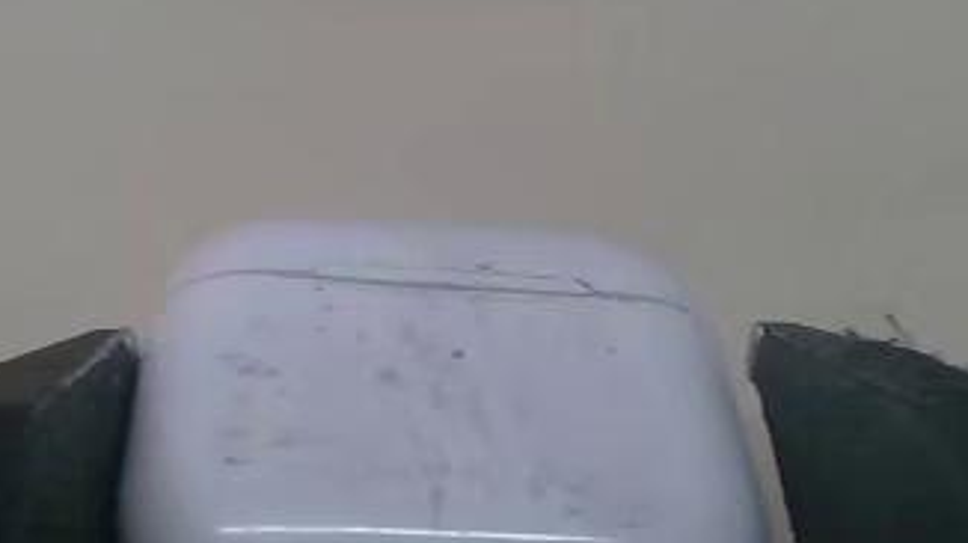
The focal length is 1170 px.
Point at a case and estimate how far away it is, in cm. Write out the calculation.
Position in the image: (440, 461)
Endpoints: (131, 448), (751, 474)
Size in pixels = sqrt((751 - 131)^2 + (474 - 448)^2) = 621 px
Real size: about 4.9 cm
Distance = focal length * real size / size in pixels = 1170 * 4.9 / 621 = 9.2 cm
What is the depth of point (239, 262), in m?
0.102
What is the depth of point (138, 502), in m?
0.088
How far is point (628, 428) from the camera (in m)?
0.094
